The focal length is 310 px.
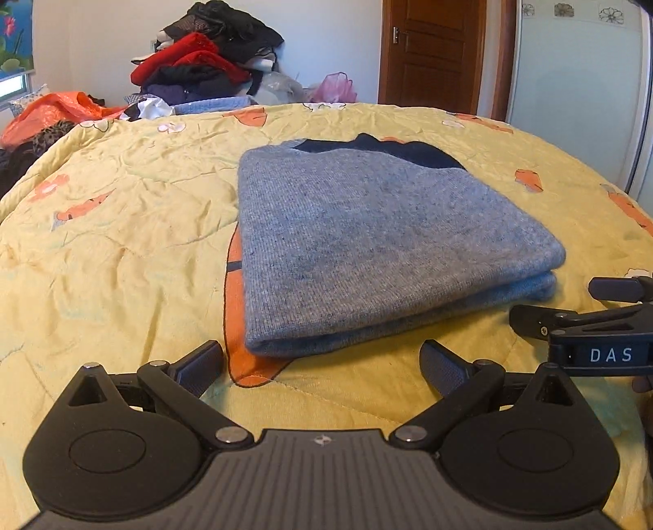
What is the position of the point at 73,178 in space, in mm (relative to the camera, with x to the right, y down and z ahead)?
(-409, -155, 366)

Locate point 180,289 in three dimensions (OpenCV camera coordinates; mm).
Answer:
(-92, 11, 185)

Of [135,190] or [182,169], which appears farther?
[182,169]

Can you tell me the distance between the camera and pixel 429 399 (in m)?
0.128

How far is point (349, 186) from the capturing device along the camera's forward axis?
8.56 inches

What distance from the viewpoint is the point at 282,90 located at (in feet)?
5.435

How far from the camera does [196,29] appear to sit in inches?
49.88

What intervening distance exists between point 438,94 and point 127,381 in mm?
2789

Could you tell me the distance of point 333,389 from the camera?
134 millimetres

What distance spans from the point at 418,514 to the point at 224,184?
1.072ft

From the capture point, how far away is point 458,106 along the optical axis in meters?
2.225

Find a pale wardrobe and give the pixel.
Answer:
(571, 90)

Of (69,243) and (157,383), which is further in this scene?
(69,243)

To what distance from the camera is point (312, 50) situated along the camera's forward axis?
6.217ft

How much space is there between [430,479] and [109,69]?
9.834ft

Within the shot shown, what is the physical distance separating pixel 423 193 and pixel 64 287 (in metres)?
0.296

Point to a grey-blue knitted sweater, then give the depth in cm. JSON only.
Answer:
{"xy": [367, 241], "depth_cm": 18.2}

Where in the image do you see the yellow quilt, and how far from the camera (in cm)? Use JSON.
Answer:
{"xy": [114, 253], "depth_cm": 21.0}

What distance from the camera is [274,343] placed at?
141 mm

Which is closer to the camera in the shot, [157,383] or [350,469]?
[350,469]
